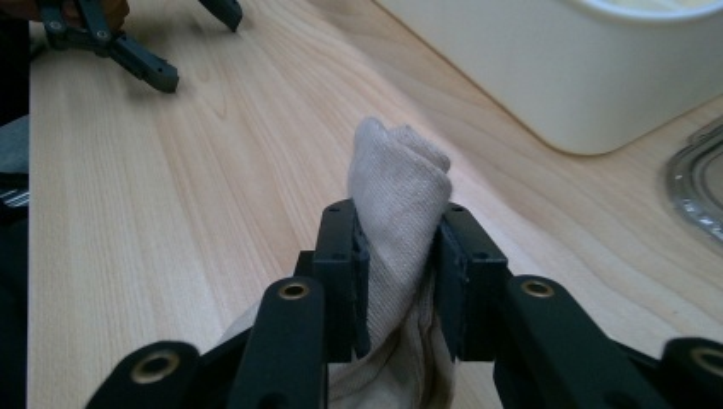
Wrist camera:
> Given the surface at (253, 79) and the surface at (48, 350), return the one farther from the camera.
surface at (253, 79)
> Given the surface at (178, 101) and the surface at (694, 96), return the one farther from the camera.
surface at (178, 101)
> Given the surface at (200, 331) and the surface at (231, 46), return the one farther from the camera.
surface at (231, 46)
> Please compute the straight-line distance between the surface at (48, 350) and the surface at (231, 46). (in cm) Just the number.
23.3
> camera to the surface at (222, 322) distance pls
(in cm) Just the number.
16.2
